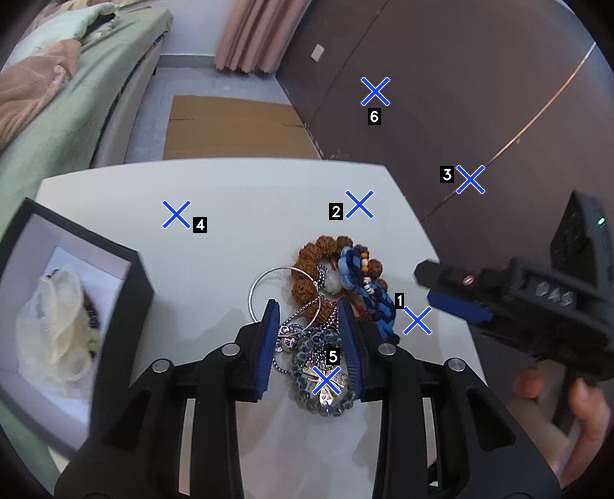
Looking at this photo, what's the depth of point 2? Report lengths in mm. 268
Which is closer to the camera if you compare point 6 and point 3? point 3
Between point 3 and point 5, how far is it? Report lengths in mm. 624
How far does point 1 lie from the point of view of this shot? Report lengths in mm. 222
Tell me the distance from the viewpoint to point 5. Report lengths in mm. 153
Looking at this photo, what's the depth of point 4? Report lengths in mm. 170
